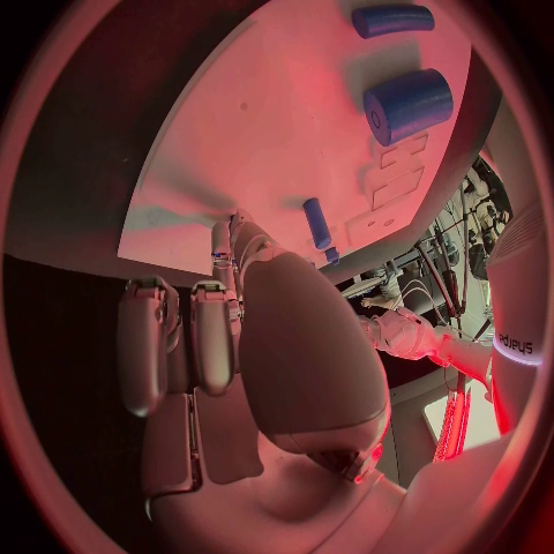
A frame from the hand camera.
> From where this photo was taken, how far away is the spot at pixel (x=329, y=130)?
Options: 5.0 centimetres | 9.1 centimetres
9.1 centimetres
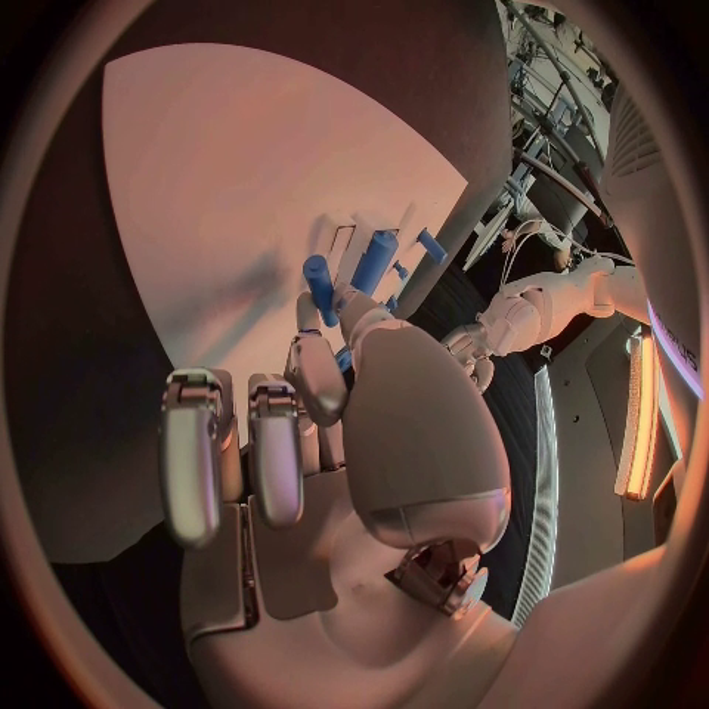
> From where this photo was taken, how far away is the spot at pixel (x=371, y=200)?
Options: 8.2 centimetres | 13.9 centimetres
13.9 centimetres
